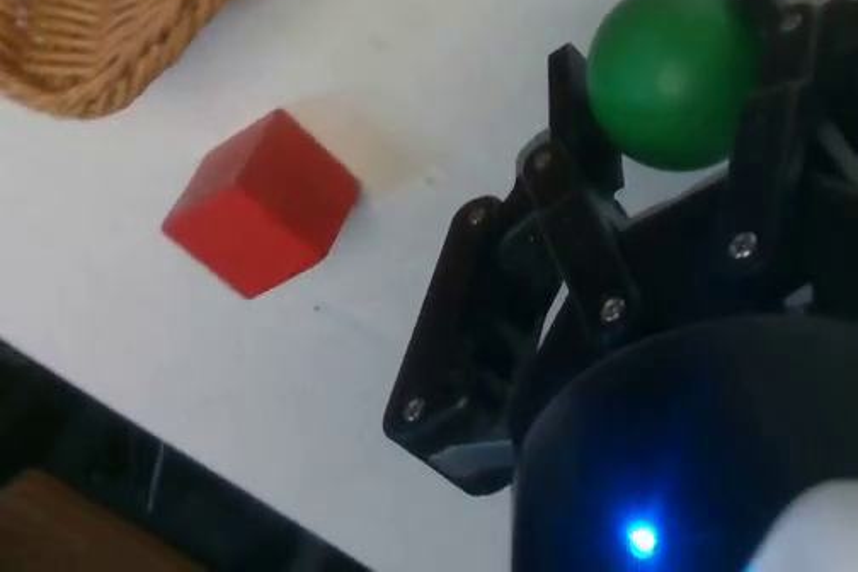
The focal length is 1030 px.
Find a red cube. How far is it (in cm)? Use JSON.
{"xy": [266, 201], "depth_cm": 39.9}
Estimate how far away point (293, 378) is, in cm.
55.0
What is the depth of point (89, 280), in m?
0.524
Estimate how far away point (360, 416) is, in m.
0.562
